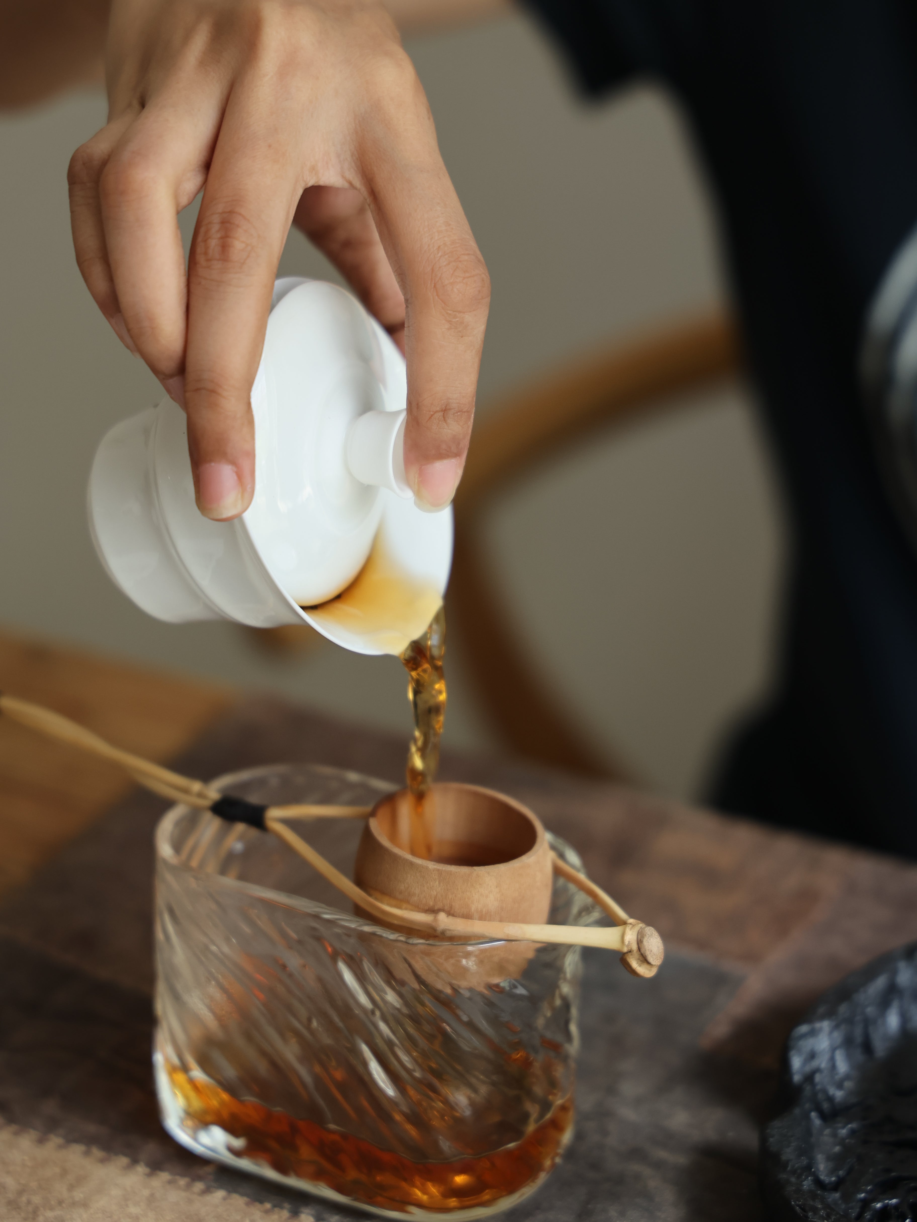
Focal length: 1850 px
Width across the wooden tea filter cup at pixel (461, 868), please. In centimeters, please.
4.8 centimeters, roughly.

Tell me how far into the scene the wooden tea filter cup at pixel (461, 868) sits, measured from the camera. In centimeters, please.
It's about 42.4 centimeters away.

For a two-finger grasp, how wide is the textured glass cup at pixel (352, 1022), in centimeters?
Somewhere near 10.6 centimeters.

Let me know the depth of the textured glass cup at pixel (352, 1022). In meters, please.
Roughly 0.429 meters from the viewpoint.

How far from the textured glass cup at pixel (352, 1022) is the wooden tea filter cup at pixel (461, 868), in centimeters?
4.5 centimeters

